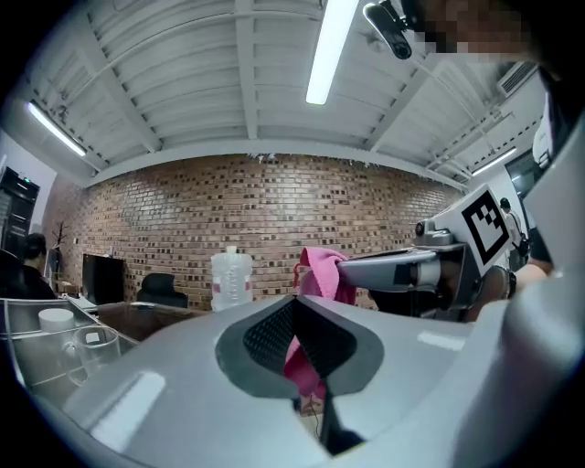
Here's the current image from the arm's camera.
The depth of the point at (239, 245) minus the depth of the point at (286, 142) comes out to -58 centimetres.
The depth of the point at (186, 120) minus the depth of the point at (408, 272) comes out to 149 centimetres.
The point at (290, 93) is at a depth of 151 centimetres.
